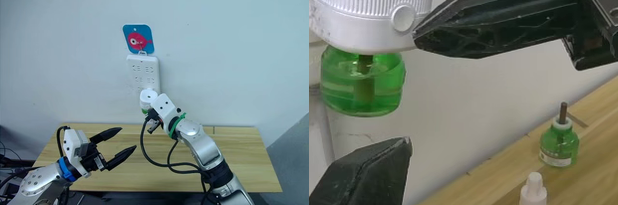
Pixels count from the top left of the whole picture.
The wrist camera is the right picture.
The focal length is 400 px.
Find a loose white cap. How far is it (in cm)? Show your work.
Position in the image: (533, 193)
Edges: (521, 193), (546, 193)
Apparent size = 546 - 521 = 25 px
Actual size ≈ 2.8 cm
Distance = focal length · actual size / apparent size = 400 · 2.8 / 25 = 44.8 cm
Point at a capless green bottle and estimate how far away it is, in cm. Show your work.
Position in the image: (558, 142)
Edges: (543, 132), (579, 137)
Apparent size = √((579 - 543)² + (137 - 132)²) = 36 px
Actual size ≈ 4.2 cm
Distance = focal length · actual size / apparent size = 400 · 4.2 / 36 = 46.7 cm
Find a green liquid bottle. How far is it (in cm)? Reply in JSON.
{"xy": [362, 80], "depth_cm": 20.5}
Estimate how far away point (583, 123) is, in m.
0.564
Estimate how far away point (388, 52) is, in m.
0.194
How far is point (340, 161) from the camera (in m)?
0.080
